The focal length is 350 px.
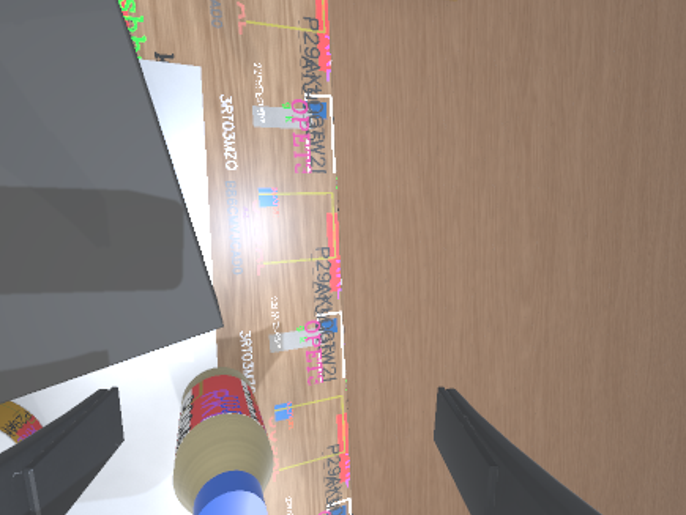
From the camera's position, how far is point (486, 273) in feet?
5.058

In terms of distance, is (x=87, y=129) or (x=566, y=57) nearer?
(x=87, y=129)

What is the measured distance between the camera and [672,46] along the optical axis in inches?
74.77

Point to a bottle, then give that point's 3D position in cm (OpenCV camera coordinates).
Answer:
(223,463), at (-5.5, 9.4, 15.1)

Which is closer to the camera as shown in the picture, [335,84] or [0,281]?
[0,281]

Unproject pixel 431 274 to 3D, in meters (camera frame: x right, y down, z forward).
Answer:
(0.355, 0.074, 1.432)

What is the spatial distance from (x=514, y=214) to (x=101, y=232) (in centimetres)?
167.9

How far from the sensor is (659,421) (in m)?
2.123

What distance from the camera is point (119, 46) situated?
0.468 ft

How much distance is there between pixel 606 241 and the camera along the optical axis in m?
1.822

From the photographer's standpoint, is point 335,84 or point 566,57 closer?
point 335,84

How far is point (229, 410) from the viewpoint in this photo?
181 mm

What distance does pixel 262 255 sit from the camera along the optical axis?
0.250 m

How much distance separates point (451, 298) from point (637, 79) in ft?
4.814

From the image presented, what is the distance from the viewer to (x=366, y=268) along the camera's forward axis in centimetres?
131.7

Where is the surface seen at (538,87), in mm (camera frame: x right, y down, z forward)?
(837, -729, 1579)

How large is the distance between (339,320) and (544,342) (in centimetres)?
176.4

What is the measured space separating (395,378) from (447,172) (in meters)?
0.855

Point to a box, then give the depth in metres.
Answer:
[41, 191], 0.135 metres
